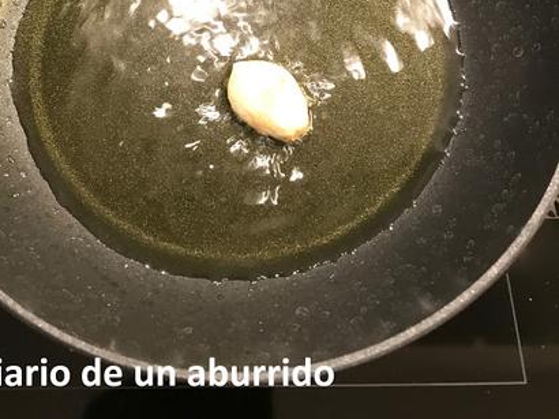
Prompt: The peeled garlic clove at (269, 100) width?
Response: 21 mm.

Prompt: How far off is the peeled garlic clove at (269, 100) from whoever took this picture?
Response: 355 mm.

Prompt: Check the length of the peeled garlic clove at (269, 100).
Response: 31 mm.

